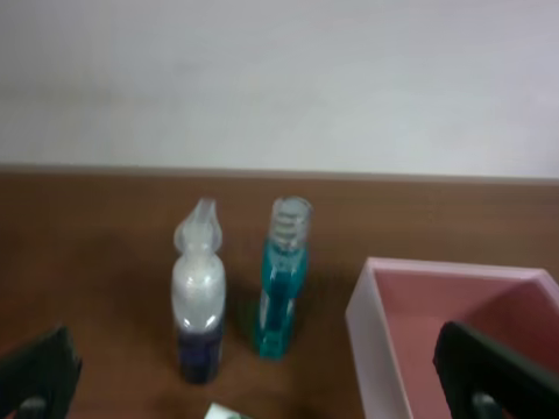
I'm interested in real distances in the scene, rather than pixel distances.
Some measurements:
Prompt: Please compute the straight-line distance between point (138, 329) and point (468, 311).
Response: roughly 0.377 m

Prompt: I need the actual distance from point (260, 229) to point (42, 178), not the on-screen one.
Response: roughly 0.363 m

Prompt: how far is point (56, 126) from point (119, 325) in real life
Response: roughly 0.345 m

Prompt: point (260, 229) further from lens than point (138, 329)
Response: yep

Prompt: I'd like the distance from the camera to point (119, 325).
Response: roughly 0.401 m

